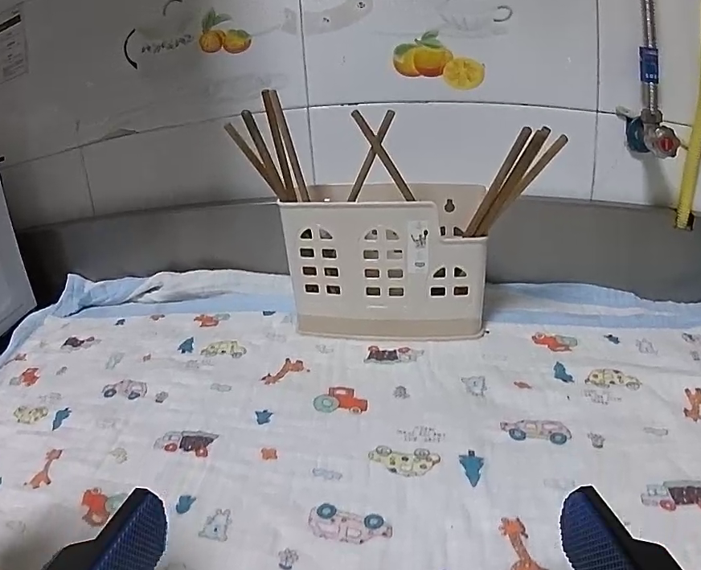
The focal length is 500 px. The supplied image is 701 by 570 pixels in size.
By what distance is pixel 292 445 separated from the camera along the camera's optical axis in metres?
0.36

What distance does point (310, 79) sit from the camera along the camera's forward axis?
0.54 m

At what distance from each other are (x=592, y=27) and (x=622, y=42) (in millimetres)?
40

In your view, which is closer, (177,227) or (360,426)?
(360,426)

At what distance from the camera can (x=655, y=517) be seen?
0.850 feet

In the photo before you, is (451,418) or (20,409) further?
(20,409)

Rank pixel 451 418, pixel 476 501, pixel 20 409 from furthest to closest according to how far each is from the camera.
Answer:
1. pixel 20 409
2. pixel 451 418
3. pixel 476 501

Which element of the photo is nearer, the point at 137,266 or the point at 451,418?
the point at 451,418

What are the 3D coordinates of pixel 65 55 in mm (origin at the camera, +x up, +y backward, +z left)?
(331, -549, 388)

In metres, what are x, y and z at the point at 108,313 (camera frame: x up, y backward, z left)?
(-0.029, -0.604, 0.321)

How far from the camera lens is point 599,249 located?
53.9 cm

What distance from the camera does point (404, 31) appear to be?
49.8 centimetres

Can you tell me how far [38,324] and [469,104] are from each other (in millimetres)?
622

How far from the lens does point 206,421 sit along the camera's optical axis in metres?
0.39

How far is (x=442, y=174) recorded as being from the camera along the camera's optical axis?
561mm

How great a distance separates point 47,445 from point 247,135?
0.41 m

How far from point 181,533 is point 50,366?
1.063 feet

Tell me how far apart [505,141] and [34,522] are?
1.941 ft

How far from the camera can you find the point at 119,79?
1.834ft

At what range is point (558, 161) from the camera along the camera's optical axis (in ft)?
1.74

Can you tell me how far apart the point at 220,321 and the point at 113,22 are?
0.42 m

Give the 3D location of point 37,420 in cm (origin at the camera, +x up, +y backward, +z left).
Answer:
(-12.3, -40.3, 31.0)

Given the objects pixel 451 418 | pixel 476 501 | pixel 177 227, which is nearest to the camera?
pixel 476 501
